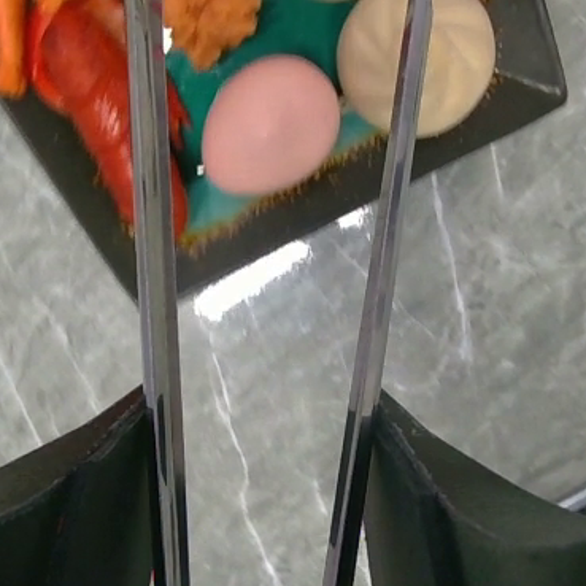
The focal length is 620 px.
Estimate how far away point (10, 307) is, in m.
0.305
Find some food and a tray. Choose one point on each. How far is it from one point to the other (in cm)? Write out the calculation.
Food: at (277, 115), depth ≈ 22.8 cm
Tray: at (531, 88), depth ≈ 25.4 cm
Difference across the image ≈ 10.6 cm
Depth difference = 25.4 − 22.8 = 2.6 cm
Distance = √(difference across the image² + depth difference²) = √(10.6² + 2.6²) = 10.9 cm
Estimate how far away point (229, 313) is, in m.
0.313
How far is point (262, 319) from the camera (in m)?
0.315
